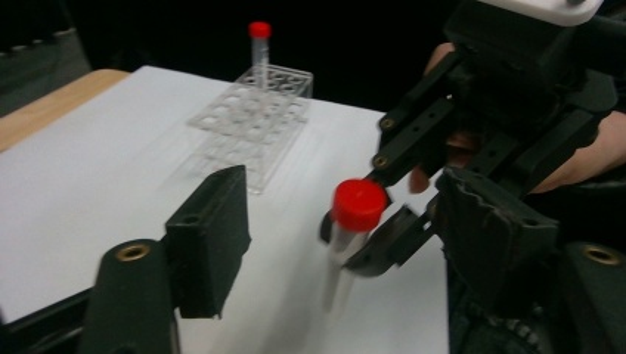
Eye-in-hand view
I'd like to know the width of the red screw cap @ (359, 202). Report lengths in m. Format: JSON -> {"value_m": 0.02}
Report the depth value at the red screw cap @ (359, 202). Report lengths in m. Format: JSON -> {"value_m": 0.13}
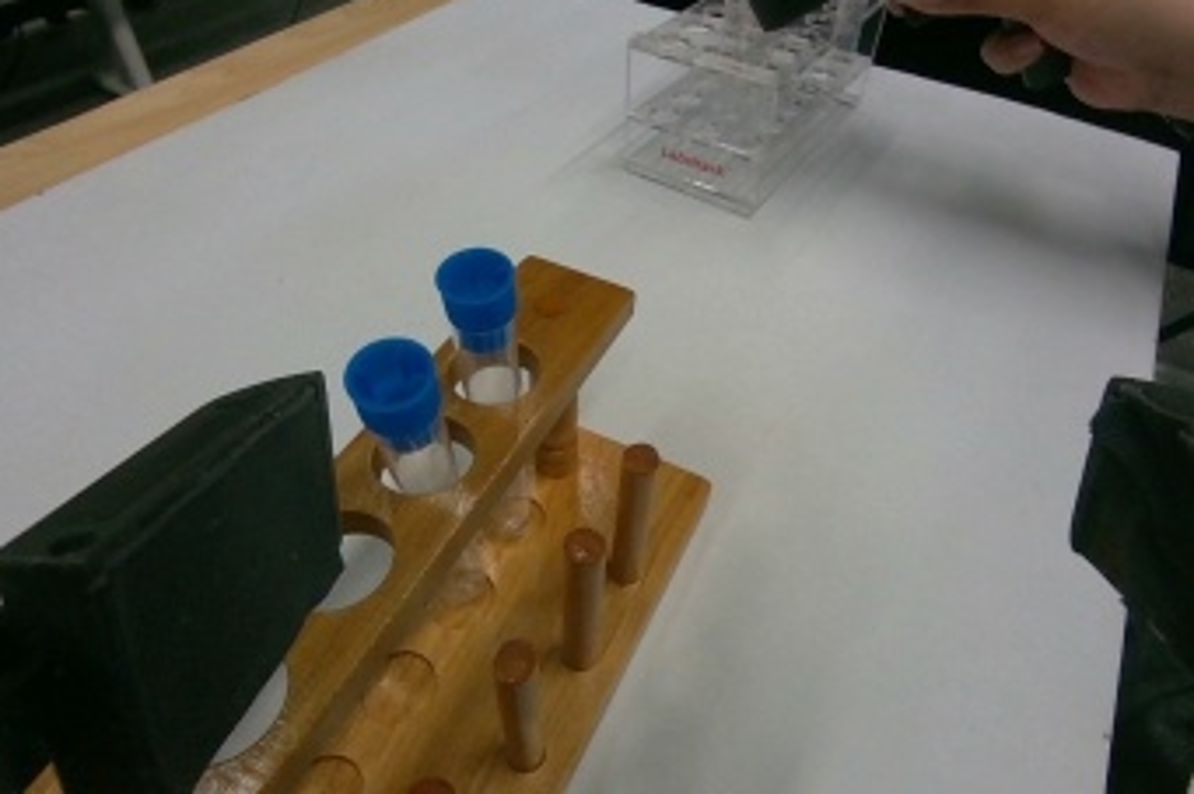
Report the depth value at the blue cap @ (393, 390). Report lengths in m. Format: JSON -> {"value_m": 0.14}
